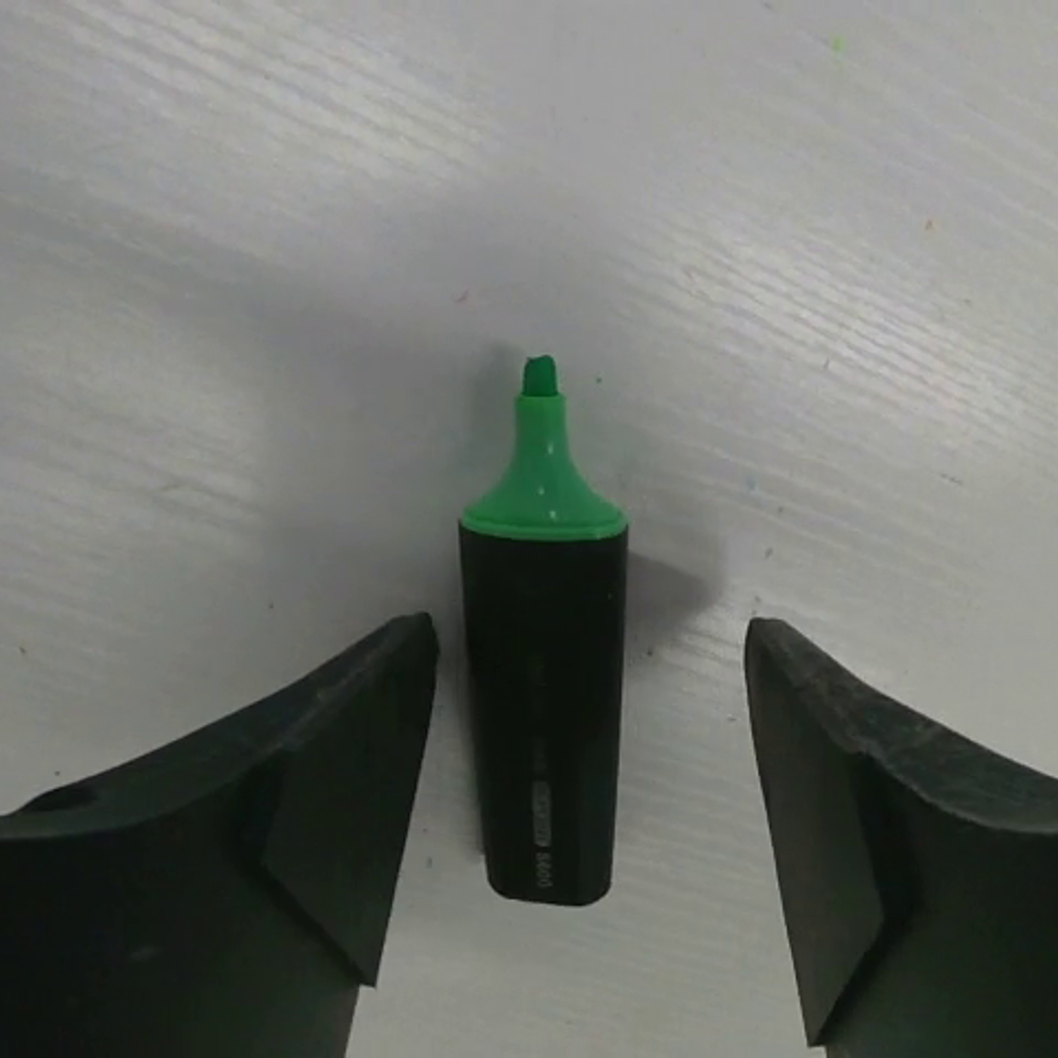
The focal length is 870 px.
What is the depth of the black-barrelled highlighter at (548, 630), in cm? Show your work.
True span ≈ 2.6 cm
Endpoints: (466, 630), (624, 630)
Span in pixels = 624 - 466 = 158 px
Depth = focal length * true span / span in pixels = 870 * 2.6 / 158 = 14.3 cm
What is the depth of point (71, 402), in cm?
12.6
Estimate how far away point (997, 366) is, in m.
0.155
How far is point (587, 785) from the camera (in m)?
0.147
